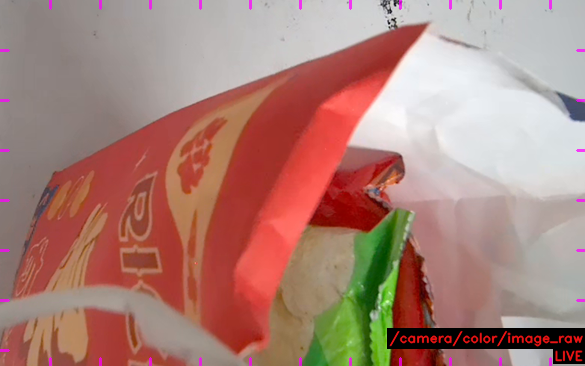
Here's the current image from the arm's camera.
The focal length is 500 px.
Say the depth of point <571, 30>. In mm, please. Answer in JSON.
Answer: {"answer_mm": 593}
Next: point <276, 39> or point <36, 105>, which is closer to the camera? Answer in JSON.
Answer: {"answer": "point <36, 105>"}
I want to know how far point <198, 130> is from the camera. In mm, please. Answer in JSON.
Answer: {"answer_mm": 128}
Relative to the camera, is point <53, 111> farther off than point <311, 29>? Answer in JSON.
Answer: {"answer": false}
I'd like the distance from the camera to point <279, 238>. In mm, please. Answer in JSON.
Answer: {"answer_mm": 85}
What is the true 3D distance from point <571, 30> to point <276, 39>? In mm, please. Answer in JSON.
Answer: {"answer_mm": 364}
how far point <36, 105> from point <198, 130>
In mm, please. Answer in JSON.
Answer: {"answer_mm": 227}
